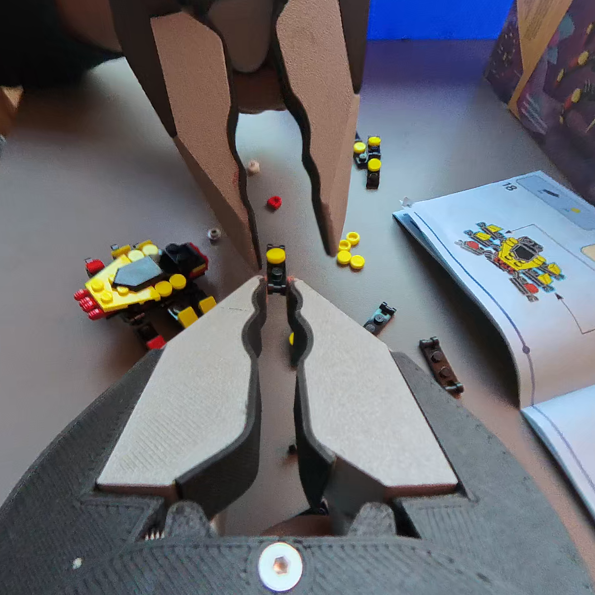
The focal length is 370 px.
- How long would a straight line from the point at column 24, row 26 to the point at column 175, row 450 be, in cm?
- 33.6 cm
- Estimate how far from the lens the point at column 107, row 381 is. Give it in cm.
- 17.5 cm
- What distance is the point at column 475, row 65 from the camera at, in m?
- 0.312 m
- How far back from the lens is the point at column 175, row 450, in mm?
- 67 mm
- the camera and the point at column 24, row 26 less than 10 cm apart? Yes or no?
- no
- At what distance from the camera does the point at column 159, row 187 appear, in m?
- 0.246 m
